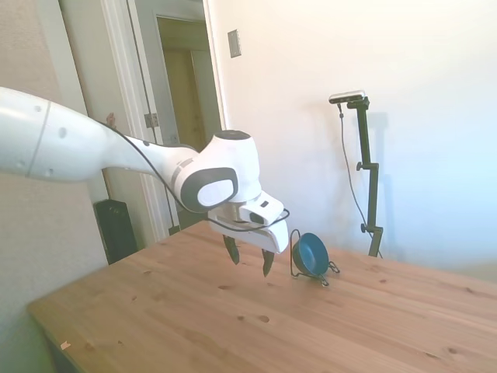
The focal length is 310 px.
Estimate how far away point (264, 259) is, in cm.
69.2
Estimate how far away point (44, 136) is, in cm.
39.0
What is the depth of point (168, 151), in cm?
61.6
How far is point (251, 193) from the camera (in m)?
0.612
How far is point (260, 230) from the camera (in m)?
0.648
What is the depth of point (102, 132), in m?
0.452
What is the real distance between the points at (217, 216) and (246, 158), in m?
0.195
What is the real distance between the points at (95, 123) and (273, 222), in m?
0.364
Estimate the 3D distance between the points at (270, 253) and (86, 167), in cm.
41.8
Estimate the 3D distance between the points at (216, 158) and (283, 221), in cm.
19.5
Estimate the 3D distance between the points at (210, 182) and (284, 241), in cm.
21.5
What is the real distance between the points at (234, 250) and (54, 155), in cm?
46.0
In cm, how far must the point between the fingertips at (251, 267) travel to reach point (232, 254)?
5.8
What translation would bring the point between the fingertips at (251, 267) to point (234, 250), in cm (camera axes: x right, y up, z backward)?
-4.2, 4.3, 0.4
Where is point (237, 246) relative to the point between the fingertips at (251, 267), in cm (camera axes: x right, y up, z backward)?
-3.6, 5.1, -0.1
